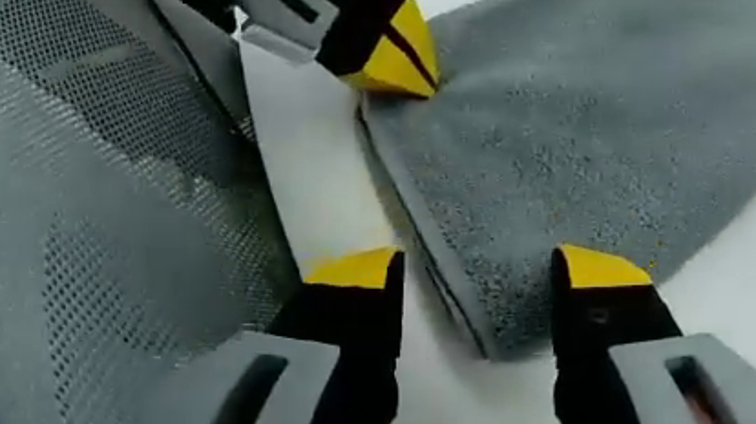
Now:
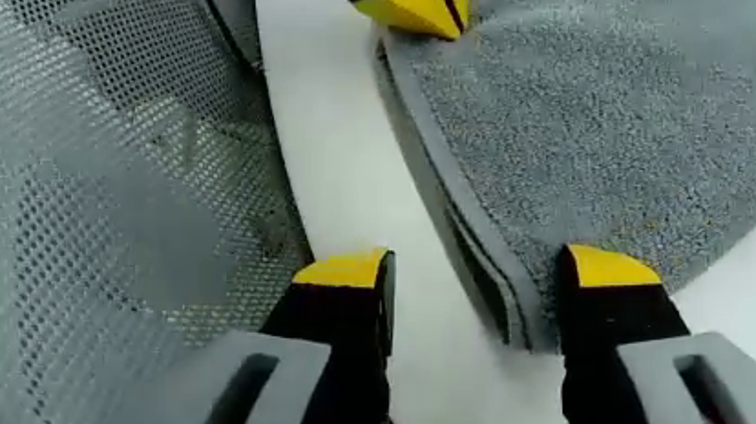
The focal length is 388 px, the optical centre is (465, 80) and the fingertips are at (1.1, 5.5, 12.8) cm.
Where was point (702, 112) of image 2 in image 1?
[647, 149]
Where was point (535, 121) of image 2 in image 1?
[491, 169]
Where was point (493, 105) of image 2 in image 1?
[461, 154]
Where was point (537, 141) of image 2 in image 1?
[493, 186]
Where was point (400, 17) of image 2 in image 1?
[377, 86]
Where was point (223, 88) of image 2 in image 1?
[218, 152]
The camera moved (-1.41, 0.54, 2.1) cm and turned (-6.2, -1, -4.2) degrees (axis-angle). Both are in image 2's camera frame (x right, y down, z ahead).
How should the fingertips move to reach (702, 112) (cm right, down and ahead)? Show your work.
Same point in image 1: (647, 149)
Lens distortion: too large to triangulate
Estimated depth ≈ 13.7 cm
Right of the camera ≈ 9.7 cm
Down from the camera ≈ 1.3 cm
Offset = (right, down, depth) − fingertips = (9.7, 1.3, 13.7) − (1.1, 5.5, 12.8) = (8.6, -4.2, 0.9) cm
Between the fingers? no
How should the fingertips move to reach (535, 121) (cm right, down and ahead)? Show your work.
Same point in image 1: (491, 169)
Lens distortion: small
Without the rotation = (491, 169) rotated by (6.2, 1, 4.2) degrees = (492, 128)
Shift in x = 492 − 535 = -43 px
Pixels from centre = 492 − 465 = 27 px
Depth = (focal length × move right − pixels from centre × move ahead) ÷ shift = (388 × (-1.41) − 27 × 2.1) ÷ (-43) = (-547.08 − 56.7) ÷ (-43) = -603.78 ÷ (-43) = 14.0 cm
Right of the camera = (x − centre x) × depth ÷ focal length = (535 − 465) × 14.0 ÷ 388 = 2.5 cm
Down from the camera = (y − centre y) × depth ÷ focal length = (121 − 80) × 14.0 ÷ 388 = 1.5 cm
Offset = (right, down, depth) − fingertips = (2.5, 1.5, 14.0) − (1.1, 5.5, 12.8) = (1.4, -4.0, 1.2) cm
Between the fingers? no
